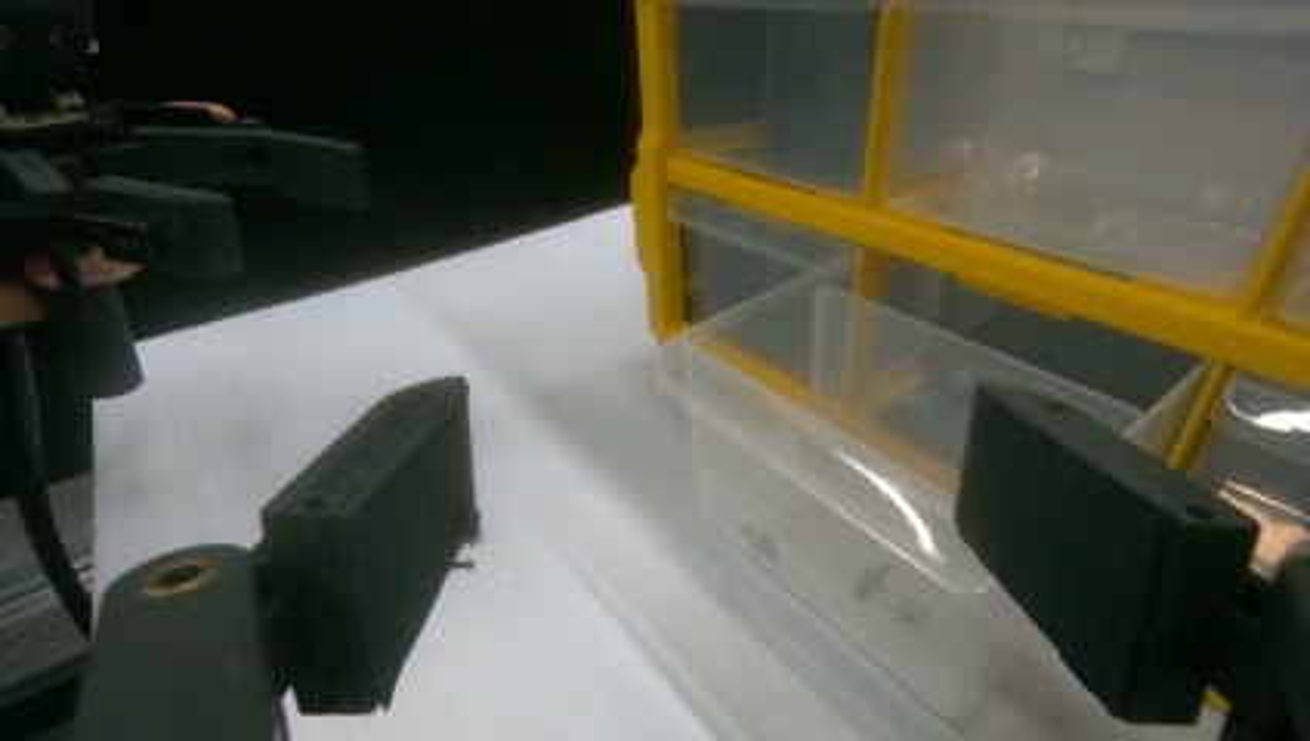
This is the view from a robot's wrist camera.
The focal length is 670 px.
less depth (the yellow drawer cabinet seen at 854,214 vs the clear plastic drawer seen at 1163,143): the clear plastic drawer
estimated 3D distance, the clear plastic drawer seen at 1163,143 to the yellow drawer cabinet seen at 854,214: 101 mm
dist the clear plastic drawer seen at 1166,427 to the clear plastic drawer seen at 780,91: 184 mm
